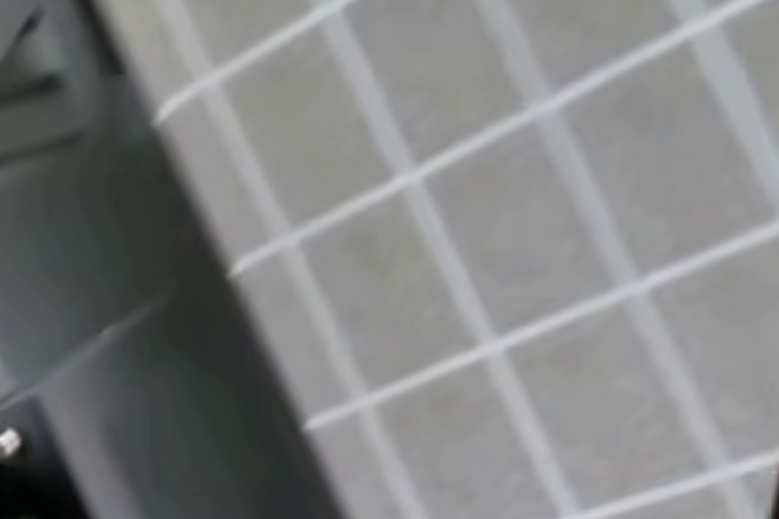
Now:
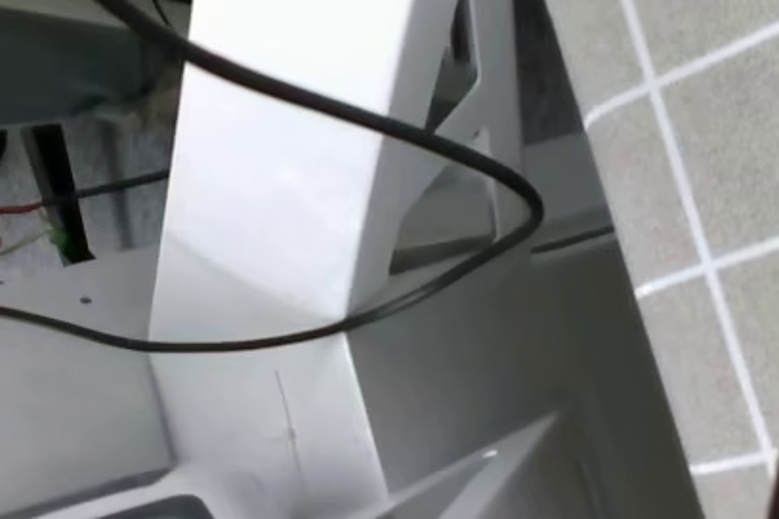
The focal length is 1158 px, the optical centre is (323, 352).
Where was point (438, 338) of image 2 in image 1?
[39, 232]
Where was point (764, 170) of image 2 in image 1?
out of view
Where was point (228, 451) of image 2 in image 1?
out of view
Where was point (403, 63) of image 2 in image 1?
out of view
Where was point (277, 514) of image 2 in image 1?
out of view
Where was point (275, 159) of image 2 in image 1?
out of view
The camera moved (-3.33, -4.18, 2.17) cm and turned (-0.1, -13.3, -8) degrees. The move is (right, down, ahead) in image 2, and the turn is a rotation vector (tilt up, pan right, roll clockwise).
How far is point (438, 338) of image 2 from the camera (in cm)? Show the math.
In image 1: (39, 232)
Lens distortion: small
With the camera's turn undone = (39, 232) rotated by (0.1, 13.3, 8) degrees = (331, 214)
Parallax in y = 214 - 338 = -124 px
Pixels from centre = 214 - 352 = -138 px
Depth = (focal length · move down - pixels from centre · move ahead) / parallax = (1158 · (-4.18) - (-138) · 2.17) / (-124) = (-4840.44 - (-299.46)) / (-124) = -4540.98 / (-124) = 36.6 cm
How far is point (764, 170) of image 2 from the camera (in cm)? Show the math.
In image 1: out of view, so can't triangulate
Depth ≈ 22.1 cm
